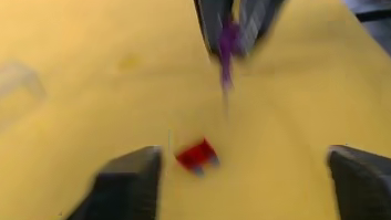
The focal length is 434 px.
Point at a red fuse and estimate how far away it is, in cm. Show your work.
Pixel: (196, 155)
Edges: (183, 167), (212, 148)
Span in pixels = √((212 − 183)² + (167 − 148)²) = 35 px
Actual span ≈ 1.9 cm
Depth = focal length × actual span / span in pixels = 434 × 1.9 / 35 = 23.6 cm
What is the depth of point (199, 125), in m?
0.254
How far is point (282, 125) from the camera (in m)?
0.243
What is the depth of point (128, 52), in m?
0.331
